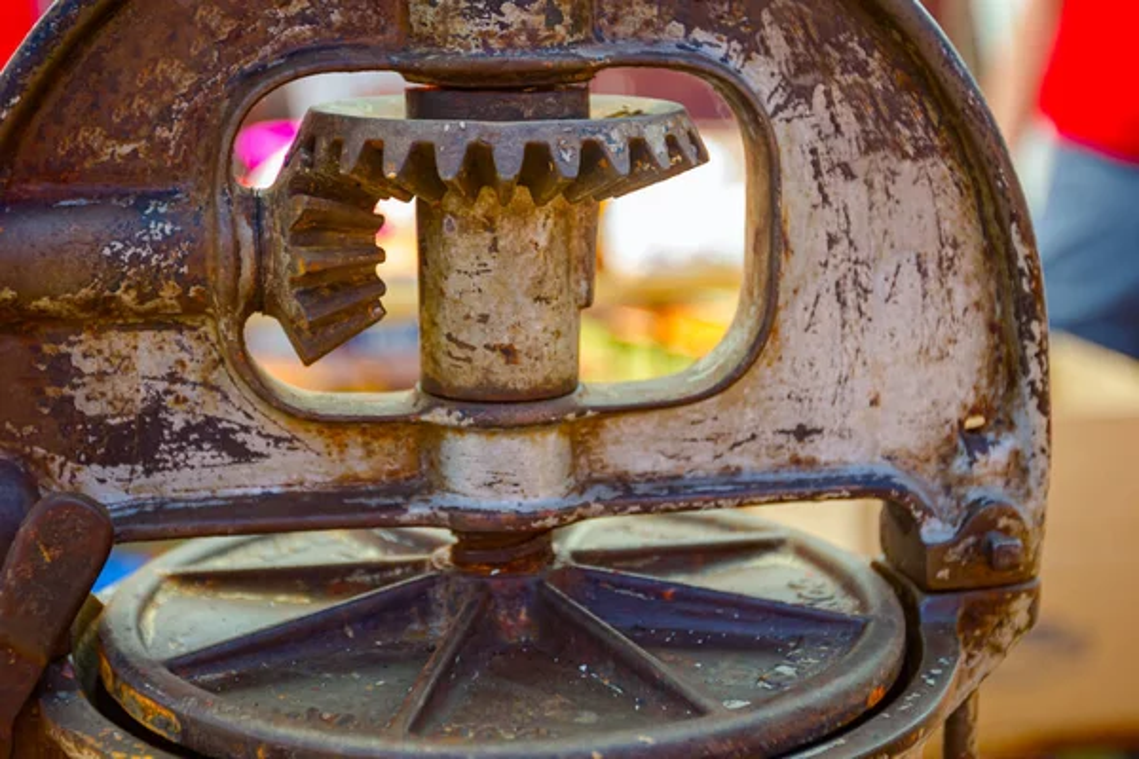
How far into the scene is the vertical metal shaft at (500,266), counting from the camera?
About 62.7cm.
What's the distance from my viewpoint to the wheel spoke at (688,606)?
About 66.3cm.
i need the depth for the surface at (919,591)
About 67.3cm.
